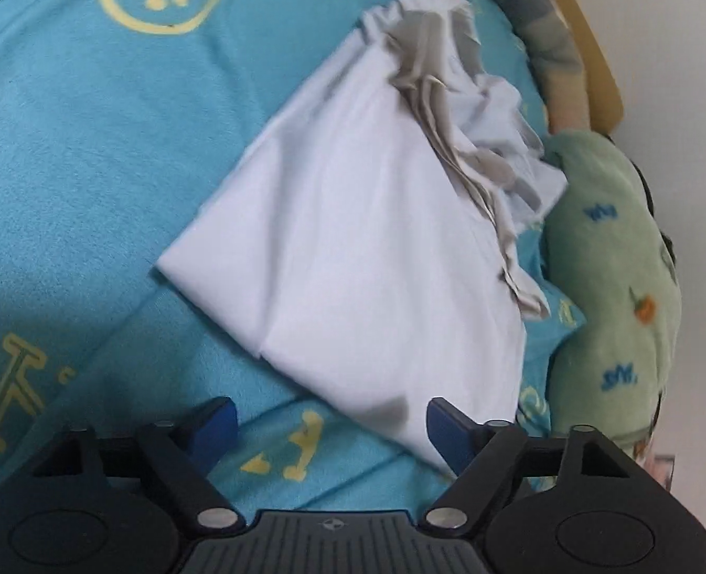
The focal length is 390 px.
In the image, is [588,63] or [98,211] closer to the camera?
[98,211]

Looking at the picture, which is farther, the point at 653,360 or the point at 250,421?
the point at 653,360

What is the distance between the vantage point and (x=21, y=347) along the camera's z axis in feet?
0.331

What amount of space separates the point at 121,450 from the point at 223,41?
0.658 feet

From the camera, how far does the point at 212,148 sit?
169mm

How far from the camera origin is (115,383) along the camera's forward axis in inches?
4.96

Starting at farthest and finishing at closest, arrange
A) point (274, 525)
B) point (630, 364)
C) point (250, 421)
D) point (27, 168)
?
point (630, 364) → point (250, 421) → point (27, 168) → point (274, 525)

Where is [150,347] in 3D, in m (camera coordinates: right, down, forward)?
(-0.080, 0.023, 0.139)

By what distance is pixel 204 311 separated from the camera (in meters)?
0.148

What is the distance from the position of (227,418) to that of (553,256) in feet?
1.911

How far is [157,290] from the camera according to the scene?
0.145m

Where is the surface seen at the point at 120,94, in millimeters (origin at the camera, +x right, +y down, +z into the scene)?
(-101, -87, 136)

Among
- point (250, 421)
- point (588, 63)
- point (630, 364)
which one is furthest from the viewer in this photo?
point (588, 63)

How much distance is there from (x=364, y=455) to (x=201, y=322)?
0.368 feet

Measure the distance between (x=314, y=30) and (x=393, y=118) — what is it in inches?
3.38

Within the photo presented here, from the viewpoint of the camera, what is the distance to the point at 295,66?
0.701 ft

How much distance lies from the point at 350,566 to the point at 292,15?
11.25 inches

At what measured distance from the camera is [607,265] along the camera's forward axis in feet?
1.610

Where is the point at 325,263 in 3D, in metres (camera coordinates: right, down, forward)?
(-0.013, -0.011, 0.183)

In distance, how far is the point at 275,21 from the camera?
206mm

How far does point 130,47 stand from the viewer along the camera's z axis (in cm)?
13.8

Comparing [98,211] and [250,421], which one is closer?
[98,211]

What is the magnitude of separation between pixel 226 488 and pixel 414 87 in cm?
27.0
